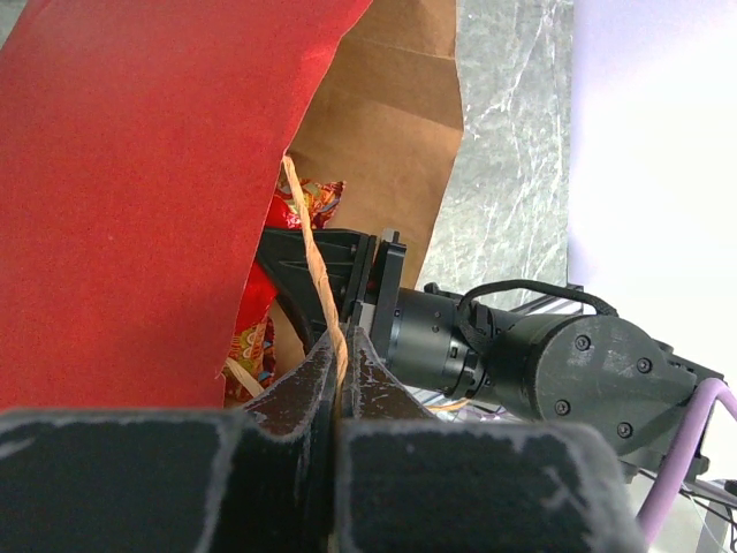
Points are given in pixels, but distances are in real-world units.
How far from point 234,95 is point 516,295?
67.4 cm

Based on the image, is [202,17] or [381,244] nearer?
[202,17]

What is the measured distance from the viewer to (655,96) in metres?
0.712

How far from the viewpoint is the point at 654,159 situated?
733mm

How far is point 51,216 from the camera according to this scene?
0.143m

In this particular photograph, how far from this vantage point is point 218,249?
0.486ft

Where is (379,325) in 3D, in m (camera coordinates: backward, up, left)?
(-0.238, -0.024, -0.006)

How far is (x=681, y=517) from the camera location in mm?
782

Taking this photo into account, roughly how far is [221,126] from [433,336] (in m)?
0.152

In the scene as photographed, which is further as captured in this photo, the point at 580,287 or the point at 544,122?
the point at 580,287

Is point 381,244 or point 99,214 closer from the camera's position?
point 99,214

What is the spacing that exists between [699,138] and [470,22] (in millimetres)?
400

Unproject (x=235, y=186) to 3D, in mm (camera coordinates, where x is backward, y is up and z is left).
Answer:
(-151, 31, 44)

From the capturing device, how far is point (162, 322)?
0.470ft

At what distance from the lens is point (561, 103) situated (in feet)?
2.470

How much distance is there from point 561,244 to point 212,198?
78.6cm

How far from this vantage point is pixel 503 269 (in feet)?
2.360
